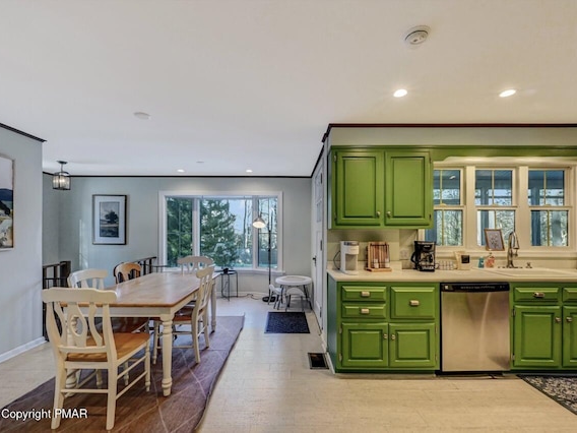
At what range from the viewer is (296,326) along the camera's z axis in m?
4.13

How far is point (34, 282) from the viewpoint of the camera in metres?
3.39

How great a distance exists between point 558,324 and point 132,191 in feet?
22.0

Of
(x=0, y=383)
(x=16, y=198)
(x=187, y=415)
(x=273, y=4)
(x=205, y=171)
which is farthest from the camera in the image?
(x=205, y=171)

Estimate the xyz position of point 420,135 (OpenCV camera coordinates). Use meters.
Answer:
(1.40, -0.86, 3.06)

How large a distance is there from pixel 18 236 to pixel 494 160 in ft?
17.6

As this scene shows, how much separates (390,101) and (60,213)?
6474 millimetres

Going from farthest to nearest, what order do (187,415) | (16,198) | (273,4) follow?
(16,198)
(187,415)
(273,4)

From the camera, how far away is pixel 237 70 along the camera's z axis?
1.99m

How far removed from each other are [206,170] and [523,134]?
4.61 m

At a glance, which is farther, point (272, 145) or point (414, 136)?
point (272, 145)

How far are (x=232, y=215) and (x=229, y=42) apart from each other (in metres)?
4.69

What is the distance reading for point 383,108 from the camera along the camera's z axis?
264cm

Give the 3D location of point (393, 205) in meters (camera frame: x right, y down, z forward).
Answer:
(1.10, -0.11, 3.01)

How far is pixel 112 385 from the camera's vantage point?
2.02 metres

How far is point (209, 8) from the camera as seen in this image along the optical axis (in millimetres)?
1431

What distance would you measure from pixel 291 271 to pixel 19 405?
425 cm

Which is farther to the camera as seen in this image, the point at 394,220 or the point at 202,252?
the point at 202,252

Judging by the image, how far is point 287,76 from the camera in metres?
2.07

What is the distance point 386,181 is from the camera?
3.01m

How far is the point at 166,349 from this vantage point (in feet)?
7.95

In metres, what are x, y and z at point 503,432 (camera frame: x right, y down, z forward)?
(1.48, 1.49, 2.00)

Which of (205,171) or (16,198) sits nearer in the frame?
(16,198)
